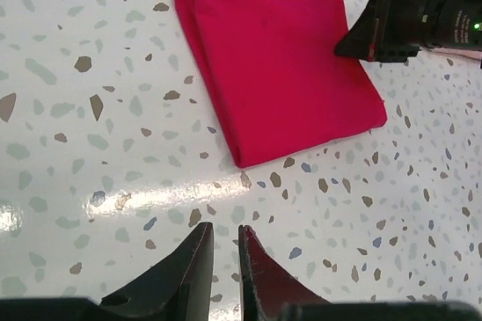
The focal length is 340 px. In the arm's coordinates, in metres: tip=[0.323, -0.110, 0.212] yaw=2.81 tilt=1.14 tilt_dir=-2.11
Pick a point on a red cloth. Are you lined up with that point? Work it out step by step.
Red cloth: pixel (286, 98)
Spot straight below the gripper: (143, 247)
Error right in the image ≈ 0.160 m
Error up in the image ≈ 0.186 m
Image right, in the arm's axes = (cos(yaw), sin(yaw)) = (cos(2.81), sin(2.81)) = (-0.946, 0.326)
Image up, in the arm's axes = (-sin(yaw), cos(yaw)) = (-0.326, -0.946)
Move = error right × image right + error up × image up = 0.160 × (-0.946, 0.326) + 0.186 × (-0.326, -0.946) = (-0.212, -0.124) m
New position = tip + move = (0.323, -0.110) + (-0.212, -0.124) = (0.111, -0.234) m
Distance to move = √((-0.212)² + (-0.124)²) = 0.246 m
Lined up (within 0.02 m)? 0.246 ≥ 0.02, so no
